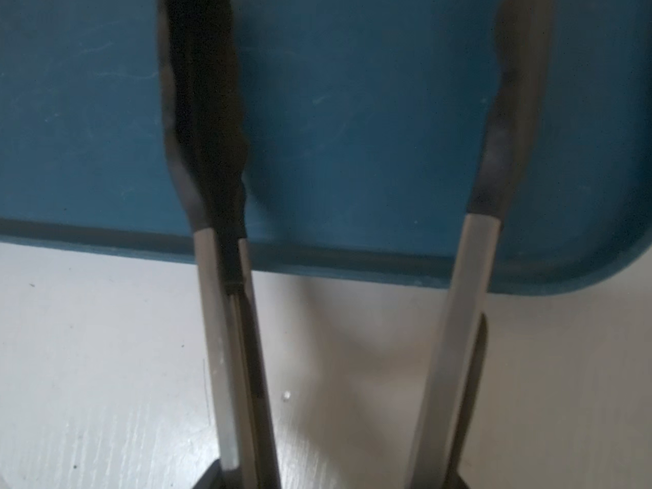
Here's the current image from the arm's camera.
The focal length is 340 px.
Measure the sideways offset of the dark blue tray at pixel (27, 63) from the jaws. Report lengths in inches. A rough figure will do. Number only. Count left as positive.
+5

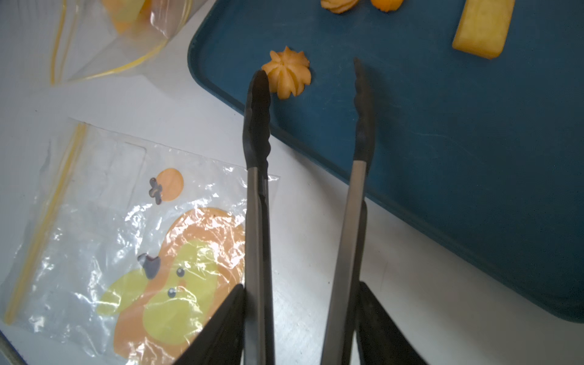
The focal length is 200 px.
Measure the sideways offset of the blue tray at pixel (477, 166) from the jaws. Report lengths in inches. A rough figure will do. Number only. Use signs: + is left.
-6

